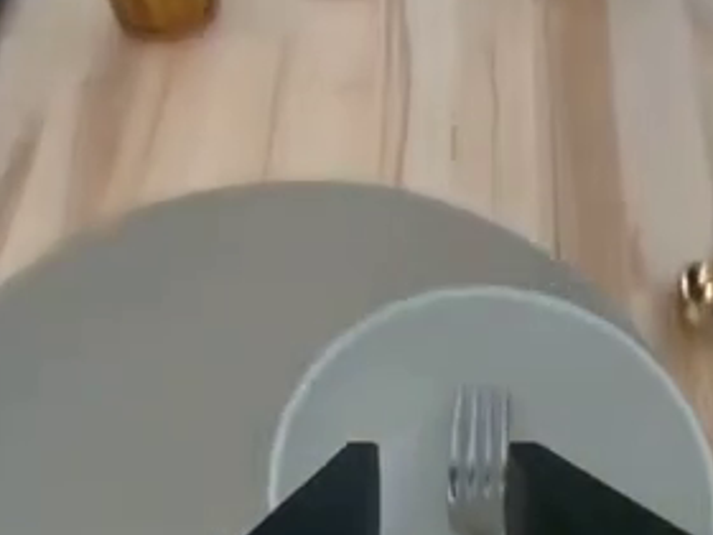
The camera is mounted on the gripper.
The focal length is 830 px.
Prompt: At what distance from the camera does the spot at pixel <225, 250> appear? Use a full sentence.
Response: In camera coordinates, the spot at pixel <225, 250> has a depth of 41.2 centimeters.

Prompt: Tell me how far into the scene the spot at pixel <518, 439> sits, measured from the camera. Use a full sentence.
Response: The picture puts the spot at pixel <518, 439> at a depth of 35.4 centimeters.

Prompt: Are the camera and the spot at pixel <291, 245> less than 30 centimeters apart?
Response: no

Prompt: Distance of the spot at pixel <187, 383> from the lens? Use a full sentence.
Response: The camera sees the spot at pixel <187, 383> at a depth of 37.5 centimeters.

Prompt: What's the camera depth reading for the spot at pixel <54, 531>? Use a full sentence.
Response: The scene depth at the spot at pixel <54, 531> is 34.2 centimeters.

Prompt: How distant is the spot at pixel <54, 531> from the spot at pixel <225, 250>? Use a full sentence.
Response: The real-world distance between the spot at pixel <225, 250> and the spot at pixel <54, 531> is approximately 15.2 centimeters.

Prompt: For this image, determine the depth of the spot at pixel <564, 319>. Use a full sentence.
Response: The camera is separated from the spot at pixel <564, 319> by 31.0 centimeters.

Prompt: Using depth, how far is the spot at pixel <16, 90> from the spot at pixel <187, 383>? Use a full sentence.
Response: The distance from the spot at pixel <16, 90> to the spot at pixel <187, 383> is 21.6 centimeters.

